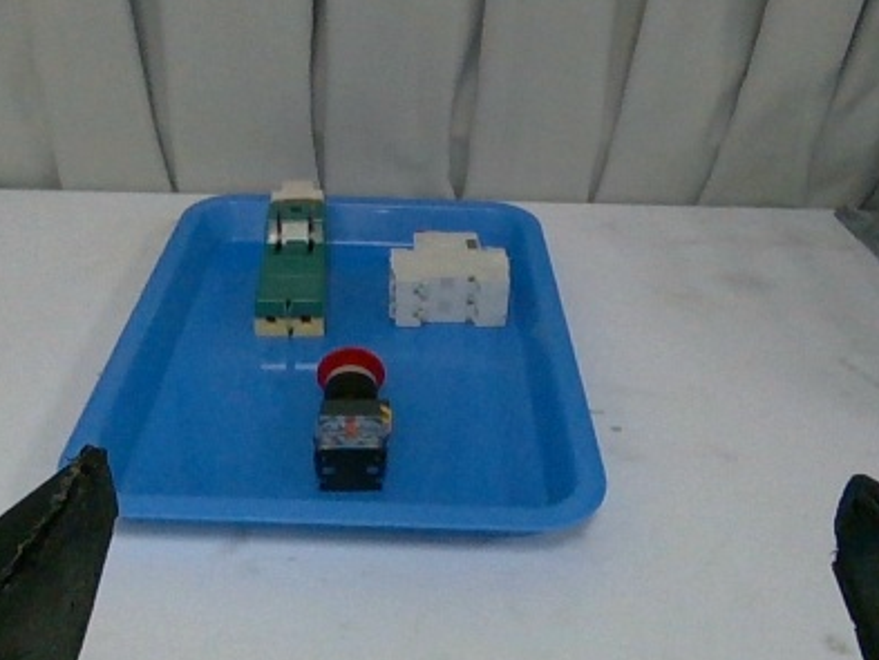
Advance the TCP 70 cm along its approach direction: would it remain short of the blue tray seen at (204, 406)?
No.
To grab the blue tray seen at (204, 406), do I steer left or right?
Left.
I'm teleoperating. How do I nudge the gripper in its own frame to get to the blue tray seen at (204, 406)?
10.9 cm to the left, 25.3 cm down, 33.4 cm forward.
